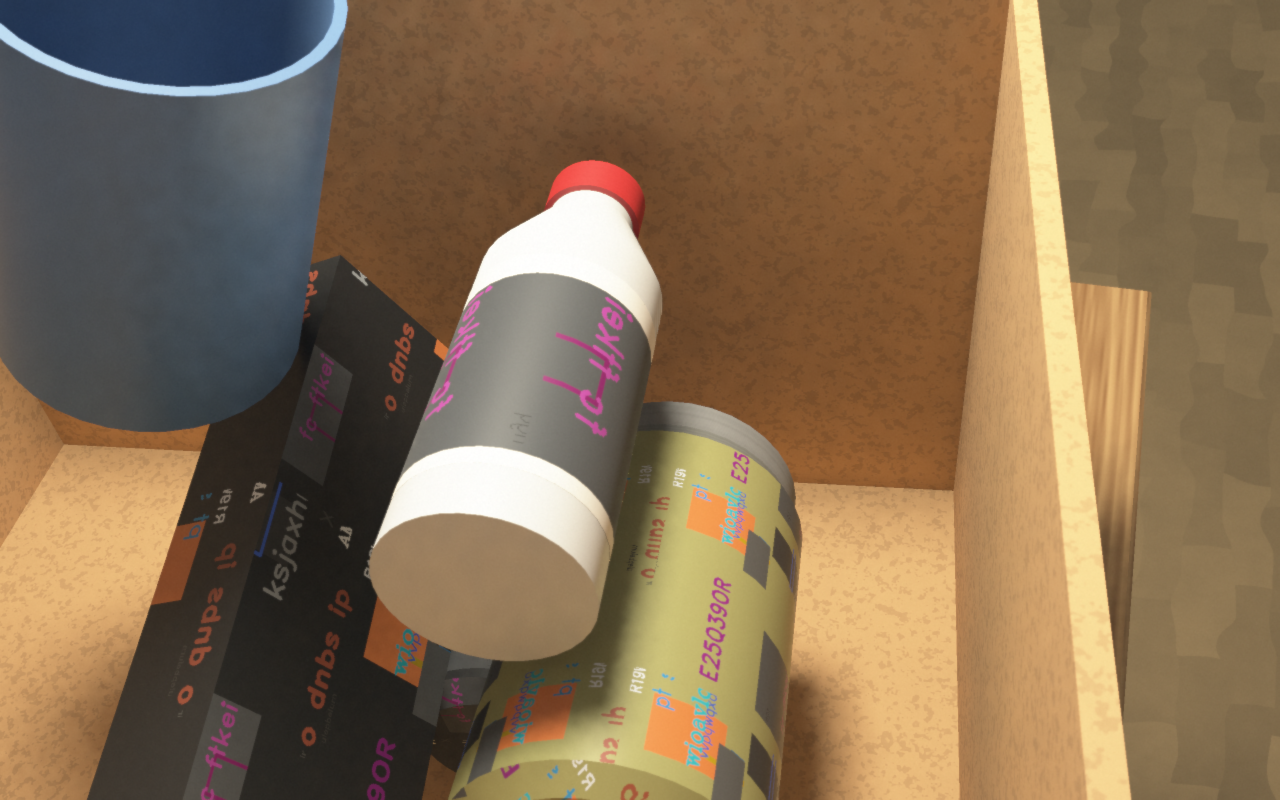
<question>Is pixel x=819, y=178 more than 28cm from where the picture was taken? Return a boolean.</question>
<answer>True</answer>
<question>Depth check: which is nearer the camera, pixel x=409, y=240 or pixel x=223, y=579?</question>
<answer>Pixel x=223, y=579</answer>
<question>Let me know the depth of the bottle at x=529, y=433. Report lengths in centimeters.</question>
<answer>30.2cm</answer>
